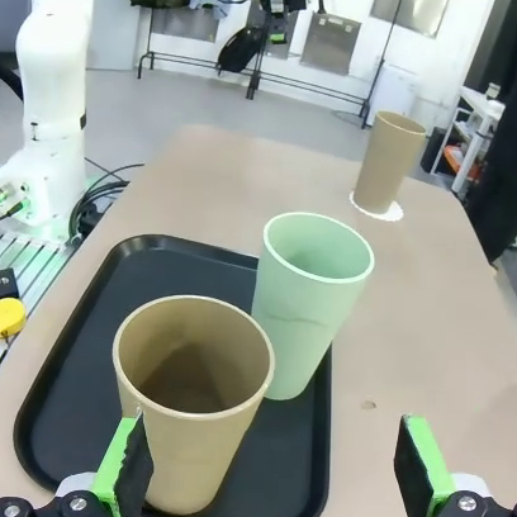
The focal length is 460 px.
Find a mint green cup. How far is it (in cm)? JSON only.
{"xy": [316, 292], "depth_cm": 31.6}
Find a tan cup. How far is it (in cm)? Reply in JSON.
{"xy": [397, 137], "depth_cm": 64.1}
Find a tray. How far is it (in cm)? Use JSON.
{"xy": [273, 494], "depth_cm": 35.0}
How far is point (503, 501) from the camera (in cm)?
38.3
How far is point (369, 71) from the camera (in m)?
3.541
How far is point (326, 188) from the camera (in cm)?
76.7
